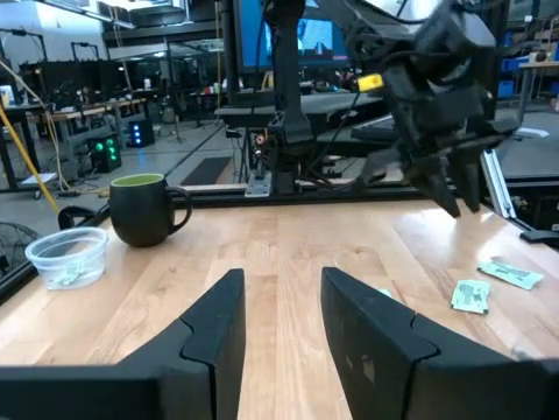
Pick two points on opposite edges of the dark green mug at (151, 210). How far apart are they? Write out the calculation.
Real size ≈ 11.3 cm
Endpoints: (146, 174), (156, 244)
Size in the image = sqrt((156 - 146)^2 + (244 - 174)^2) = 71 px
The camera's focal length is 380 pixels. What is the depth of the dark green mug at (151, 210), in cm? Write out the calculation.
Depth = focal length * real size / size in the image = 380 * 11.3 / 71 = 60.5 cm
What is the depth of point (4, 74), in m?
3.552
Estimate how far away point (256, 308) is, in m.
0.428
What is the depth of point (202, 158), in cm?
413.3
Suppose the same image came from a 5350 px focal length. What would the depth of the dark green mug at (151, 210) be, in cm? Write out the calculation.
Depth = focal length * real size / size in the image = 5350 * 11.3 / 71 = 851.5 cm
